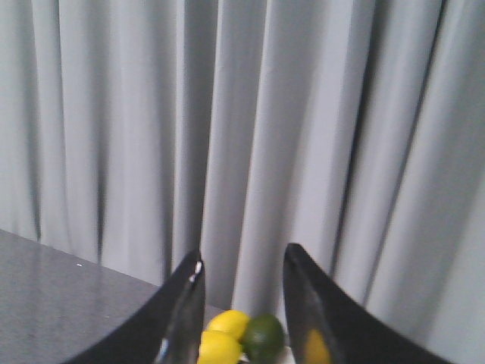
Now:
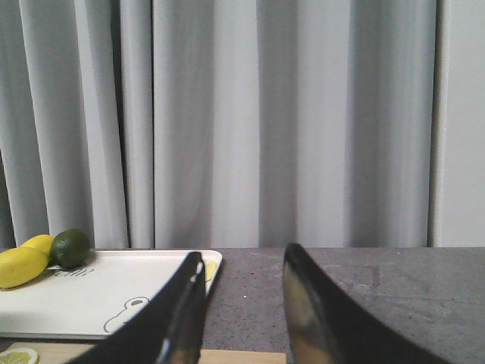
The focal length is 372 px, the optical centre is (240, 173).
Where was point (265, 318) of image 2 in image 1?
out of view
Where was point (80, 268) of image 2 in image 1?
out of view
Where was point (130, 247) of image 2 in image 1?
hidden
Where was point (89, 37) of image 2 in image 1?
[338, 93]
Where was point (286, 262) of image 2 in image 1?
on the gripper
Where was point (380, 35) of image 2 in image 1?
out of view
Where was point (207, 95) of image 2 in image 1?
[480, 181]
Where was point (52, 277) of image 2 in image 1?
out of view
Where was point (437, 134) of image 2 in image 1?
out of view
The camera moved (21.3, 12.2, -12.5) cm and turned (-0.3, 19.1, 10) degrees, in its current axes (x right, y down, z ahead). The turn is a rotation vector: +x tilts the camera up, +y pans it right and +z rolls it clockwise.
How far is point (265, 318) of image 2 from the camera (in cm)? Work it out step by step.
In image 1: out of view, so can't triangulate
Depth by eye ≈ 50.5 cm
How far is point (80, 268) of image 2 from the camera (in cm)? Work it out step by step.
In image 1: out of view, so can't triangulate
Depth by eye ≈ 68.5 cm
